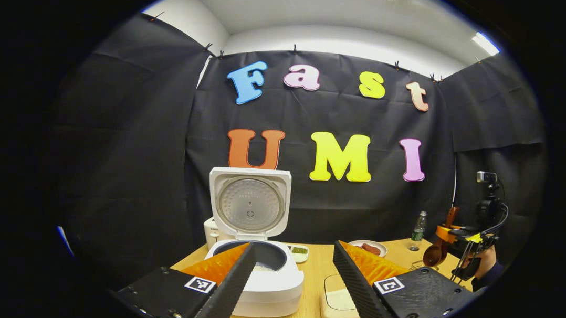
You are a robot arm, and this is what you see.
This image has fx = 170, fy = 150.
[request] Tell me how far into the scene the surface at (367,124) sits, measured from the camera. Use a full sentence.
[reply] The surface at (367,124) appears at a camera distance of 88.9 centimeters.
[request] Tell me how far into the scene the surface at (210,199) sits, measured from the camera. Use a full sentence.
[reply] The surface at (210,199) appears at a camera distance of 86.0 centimeters.
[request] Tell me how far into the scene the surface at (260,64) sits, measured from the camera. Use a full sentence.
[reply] The surface at (260,64) appears at a camera distance of 95.1 centimeters.
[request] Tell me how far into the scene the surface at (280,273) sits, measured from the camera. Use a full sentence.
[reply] The surface at (280,273) appears at a camera distance of 25.1 centimeters.
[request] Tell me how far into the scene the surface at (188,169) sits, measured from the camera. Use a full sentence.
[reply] The surface at (188,169) appears at a camera distance of 85.9 centimeters.
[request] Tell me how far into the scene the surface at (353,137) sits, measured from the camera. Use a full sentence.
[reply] The surface at (353,137) appears at a camera distance of 89.1 centimeters.
